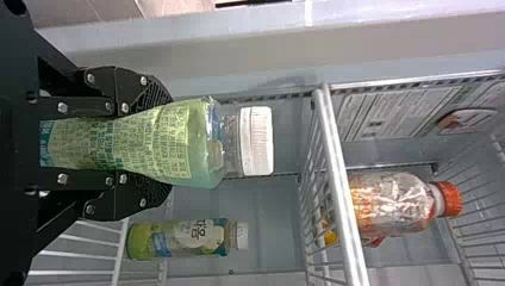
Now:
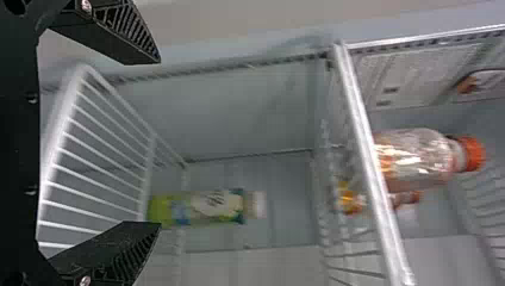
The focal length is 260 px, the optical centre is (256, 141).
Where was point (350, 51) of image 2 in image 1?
[334, 92]
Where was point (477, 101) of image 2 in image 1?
[459, 135]
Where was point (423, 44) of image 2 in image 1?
[405, 86]
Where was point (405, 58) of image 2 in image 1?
[389, 97]
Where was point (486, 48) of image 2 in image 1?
[467, 90]
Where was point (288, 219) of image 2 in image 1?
[274, 244]
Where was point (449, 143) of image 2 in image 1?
[428, 189]
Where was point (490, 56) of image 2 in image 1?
[470, 97]
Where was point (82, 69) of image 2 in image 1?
hidden
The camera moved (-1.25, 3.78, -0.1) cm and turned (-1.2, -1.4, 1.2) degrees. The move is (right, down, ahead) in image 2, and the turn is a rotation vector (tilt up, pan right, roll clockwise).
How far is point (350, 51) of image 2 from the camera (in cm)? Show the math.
Same point in image 1: (334, 92)
Lens distortion: small
Corrected for the turn = (334, 92) rotated by (1.2, 1.4, -1.2) degrees = (340, 84)
Disparity in y = 84 - 51 = 33 px
Pixels from centre = 84 - 141 = -57 px
Depth = (focal length * move down - pixels from centre * move ahead) / disparity = (260 * 3.78 - (-57) * (-0.1)) / 33 = (982.8 - 5.7) / 33 = 977.1 / 33 = 29.6 cm
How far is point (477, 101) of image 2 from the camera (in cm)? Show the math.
Same point in image 1: (459, 135)
Lens distortion: small
Corrected for the turn = (459, 135) rotated by (1.2, 1.4, -1.2) degrees = (469, 125)
Disparity in y = 125 - 101 = 24 px
Pixels from centre = 125 - 141 = -16 px
Depth = (focal length * move down - pixels from centre * move ahead) / disparity = (260 * 3.78 - (-16) * (-0.1)) / 24 = (982.8 - 1.6) / 24 = 981.2 / 24 = 40.9 cm
